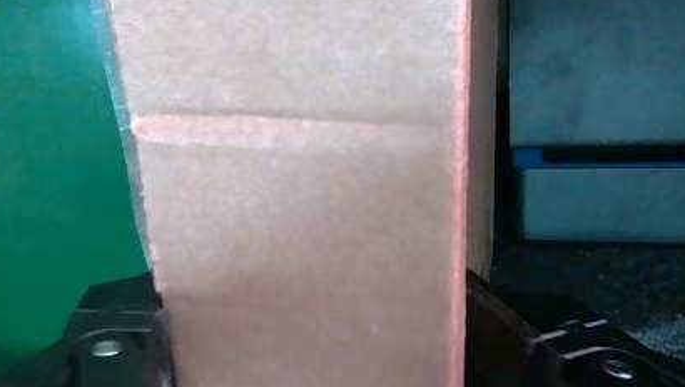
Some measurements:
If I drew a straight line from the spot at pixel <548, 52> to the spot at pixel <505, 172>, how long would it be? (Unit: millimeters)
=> 64
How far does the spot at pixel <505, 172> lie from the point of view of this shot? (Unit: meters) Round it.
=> 0.40
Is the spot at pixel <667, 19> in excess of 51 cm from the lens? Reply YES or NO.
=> NO
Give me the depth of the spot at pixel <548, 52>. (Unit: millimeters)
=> 386
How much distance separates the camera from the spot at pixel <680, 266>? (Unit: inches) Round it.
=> 14
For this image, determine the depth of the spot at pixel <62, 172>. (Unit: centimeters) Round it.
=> 121
